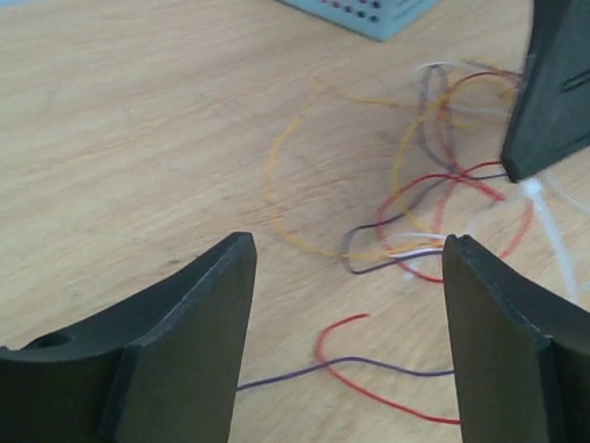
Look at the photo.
**Question:** Depth of the surface at (344, 430) from the viewer?
[1] 14.0 centimeters
[2] 7.5 centimeters
[3] 25.9 centimeters
**Answer:** 3

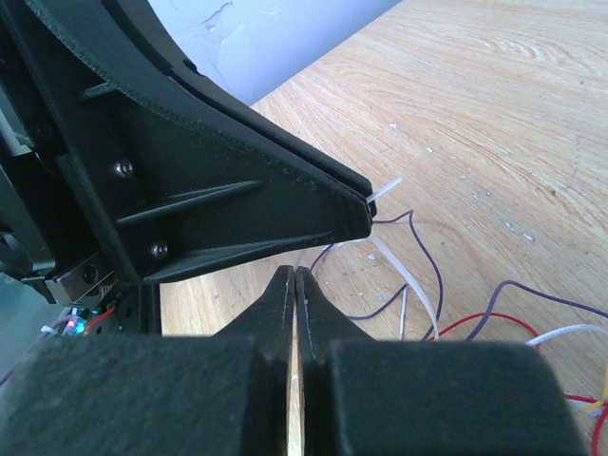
**Question:** Depth of the surface at (530, 255) from the viewer?
[1] 24.0 centimeters
[2] 16.3 centimeters
**Answer:** 1

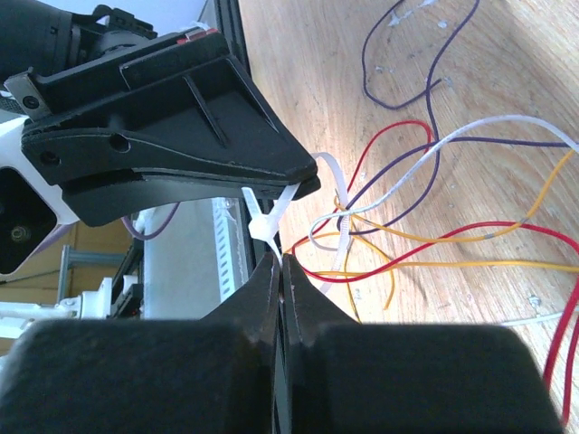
**Question:** Depth of the surface at (354, 246) from the viewer?
[1] 52.9 centimeters
[2] 25.6 centimeters
**Answer:** 2

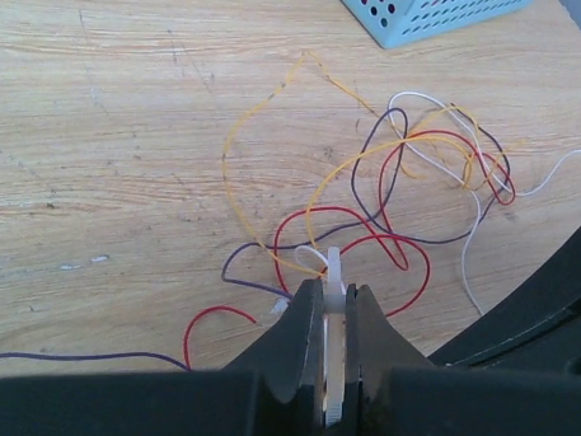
**Question:** Depth of the surface at (290, 352) from the viewer?
[1] 19.1 centimeters
[2] 9.0 centimeters
**Answer:** 2

